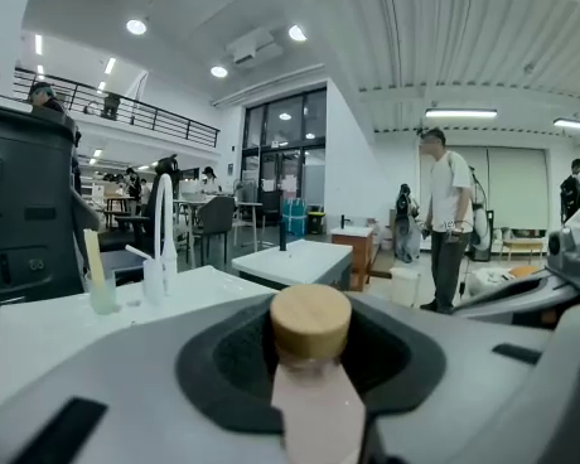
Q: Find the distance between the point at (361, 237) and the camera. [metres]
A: Approximately 1.873 m.
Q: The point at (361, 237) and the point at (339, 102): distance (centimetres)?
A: The distance is about 410.4 cm.
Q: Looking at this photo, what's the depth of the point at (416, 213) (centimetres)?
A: Roughly 309.8 cm.
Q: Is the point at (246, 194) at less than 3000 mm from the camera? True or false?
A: false
